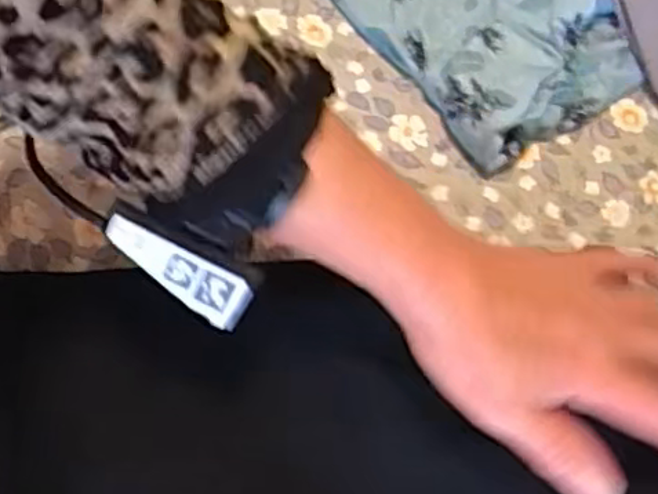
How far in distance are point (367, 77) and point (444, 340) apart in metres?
0.193

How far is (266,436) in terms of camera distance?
39.9 cm

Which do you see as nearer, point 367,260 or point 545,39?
point 367,260

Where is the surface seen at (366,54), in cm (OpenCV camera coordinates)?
(2.2, -11.6, 48.7)

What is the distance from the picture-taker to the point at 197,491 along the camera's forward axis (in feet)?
1.293

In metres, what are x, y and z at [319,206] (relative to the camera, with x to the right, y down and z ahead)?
(-0.004, -0.017, 0.330)

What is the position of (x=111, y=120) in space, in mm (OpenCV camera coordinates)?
(-82, -48, 301)

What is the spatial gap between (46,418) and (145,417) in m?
0.046

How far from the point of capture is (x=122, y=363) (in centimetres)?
39.3

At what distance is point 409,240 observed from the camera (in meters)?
0.344

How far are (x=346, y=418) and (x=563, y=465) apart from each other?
0.098 metres

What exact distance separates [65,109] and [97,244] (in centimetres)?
14.4

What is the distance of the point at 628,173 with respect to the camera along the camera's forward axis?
48.0 centimetres

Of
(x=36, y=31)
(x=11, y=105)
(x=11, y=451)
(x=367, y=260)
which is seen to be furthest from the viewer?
(x=11, y=451)

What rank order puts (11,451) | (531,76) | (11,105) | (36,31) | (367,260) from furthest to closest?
(531,76) → (11,451) → (367,260) → (11,105) → (36,31)

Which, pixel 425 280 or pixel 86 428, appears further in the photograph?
pixel 86 428

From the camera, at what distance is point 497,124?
0.453 metres

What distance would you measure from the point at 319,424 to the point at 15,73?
21.4 centimetres

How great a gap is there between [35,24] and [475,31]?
0.924ft

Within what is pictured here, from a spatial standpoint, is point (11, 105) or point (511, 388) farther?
point (511, 388)

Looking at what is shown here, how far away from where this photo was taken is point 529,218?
46.2 cm

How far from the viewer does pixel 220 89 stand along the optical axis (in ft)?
0.973

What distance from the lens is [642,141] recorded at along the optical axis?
1.598ft
